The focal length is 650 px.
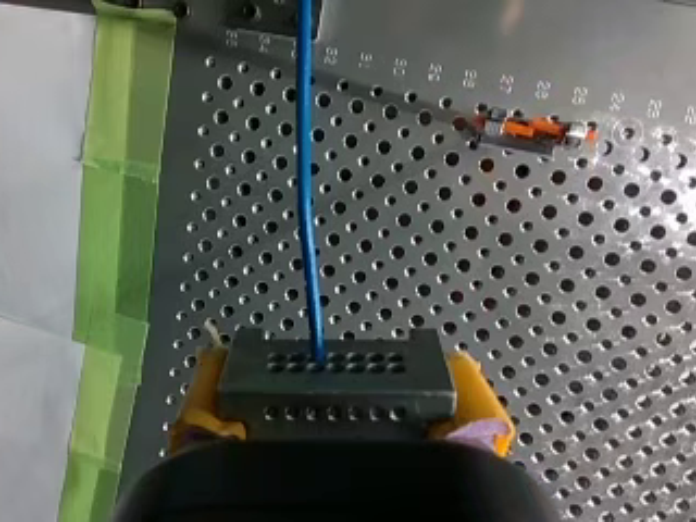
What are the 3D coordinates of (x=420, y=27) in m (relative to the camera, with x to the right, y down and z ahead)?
(0.040, -0.130, 0.372)

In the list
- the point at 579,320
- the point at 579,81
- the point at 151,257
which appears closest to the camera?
the point at 579,81

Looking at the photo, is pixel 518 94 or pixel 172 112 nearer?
pixel 518 94

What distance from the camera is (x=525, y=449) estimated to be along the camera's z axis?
16.18 inches

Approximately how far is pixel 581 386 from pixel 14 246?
1.227 ft

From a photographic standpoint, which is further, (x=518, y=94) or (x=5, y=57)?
(x=5, y=57)

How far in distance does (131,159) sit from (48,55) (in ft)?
0.26

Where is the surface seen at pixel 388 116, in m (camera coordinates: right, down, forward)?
(0.023, -0.085, 0.388)

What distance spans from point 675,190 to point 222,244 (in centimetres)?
26.4

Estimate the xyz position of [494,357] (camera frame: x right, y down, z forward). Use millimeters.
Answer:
(90, 60, 404)

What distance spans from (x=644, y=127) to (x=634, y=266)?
7.8cm

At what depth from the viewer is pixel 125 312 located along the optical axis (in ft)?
1.41

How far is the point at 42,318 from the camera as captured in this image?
0.44m

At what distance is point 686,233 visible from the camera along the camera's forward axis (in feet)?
1.23

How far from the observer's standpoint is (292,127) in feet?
1.28

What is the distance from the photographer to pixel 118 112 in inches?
15.85

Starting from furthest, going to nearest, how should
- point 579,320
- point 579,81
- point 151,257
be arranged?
point 151,257 → point 579,320 → point 579,81

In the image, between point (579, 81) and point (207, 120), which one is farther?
point (207, 120)

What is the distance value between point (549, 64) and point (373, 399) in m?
0.31

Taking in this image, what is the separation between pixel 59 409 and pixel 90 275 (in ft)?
0.34

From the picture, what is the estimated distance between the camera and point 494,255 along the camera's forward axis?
0.39 metres

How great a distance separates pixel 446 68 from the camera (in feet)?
1.23

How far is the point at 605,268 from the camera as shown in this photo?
38.4 centimetres
